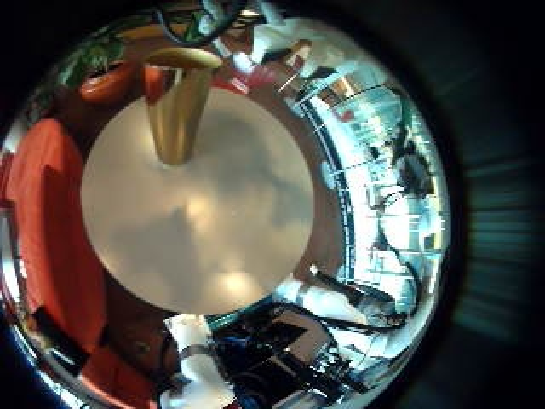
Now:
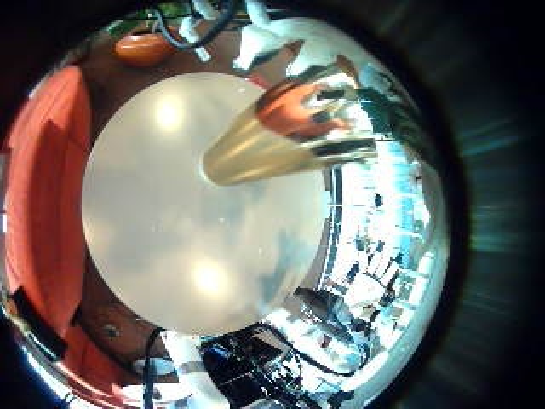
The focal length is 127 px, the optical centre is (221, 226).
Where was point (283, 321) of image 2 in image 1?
[298, 292]
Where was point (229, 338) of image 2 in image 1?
[242, 322]
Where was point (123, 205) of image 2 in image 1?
[110, 199]
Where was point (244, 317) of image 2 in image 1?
[245, 291]
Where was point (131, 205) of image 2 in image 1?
[115, 198]
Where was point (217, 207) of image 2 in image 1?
[179, 183]
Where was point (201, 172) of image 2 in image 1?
[160, 162]
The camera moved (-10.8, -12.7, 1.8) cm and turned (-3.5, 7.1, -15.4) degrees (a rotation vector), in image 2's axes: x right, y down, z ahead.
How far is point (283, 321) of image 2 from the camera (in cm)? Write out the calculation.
Match in image 1: (298, 292)
Lens distortion: too large to triangulate
Depth ≈ 44.7 cm
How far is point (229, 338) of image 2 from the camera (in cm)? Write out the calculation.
Match in image 1: (242, 322)
Lens distortion: too large to triangulate
Depth ≈ 45.0 cm
